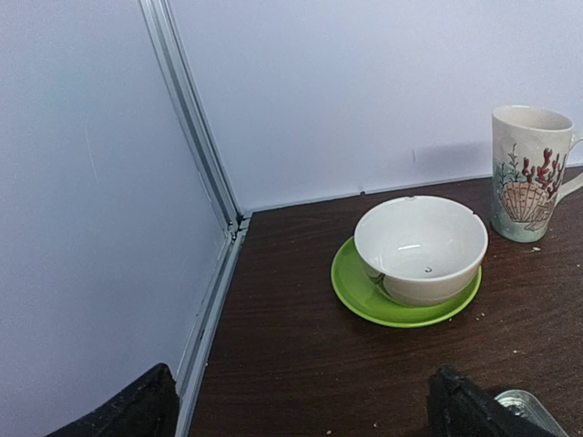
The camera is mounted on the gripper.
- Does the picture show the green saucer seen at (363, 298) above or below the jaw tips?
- above
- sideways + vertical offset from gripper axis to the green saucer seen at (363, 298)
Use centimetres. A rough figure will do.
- 6 centimetres to the right, 9 centimetres down
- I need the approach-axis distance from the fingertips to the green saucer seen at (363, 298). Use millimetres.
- around 165 millimetres
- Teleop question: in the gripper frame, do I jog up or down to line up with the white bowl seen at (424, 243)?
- down
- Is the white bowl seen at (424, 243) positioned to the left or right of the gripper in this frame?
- right
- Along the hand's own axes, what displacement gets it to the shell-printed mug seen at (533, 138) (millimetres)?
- 214 millimetres to the right, 71 millimetres up, 172 millimetres forward
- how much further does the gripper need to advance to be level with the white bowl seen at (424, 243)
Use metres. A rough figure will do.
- around 0.20 metres
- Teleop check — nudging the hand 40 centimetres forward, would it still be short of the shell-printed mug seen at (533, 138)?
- no
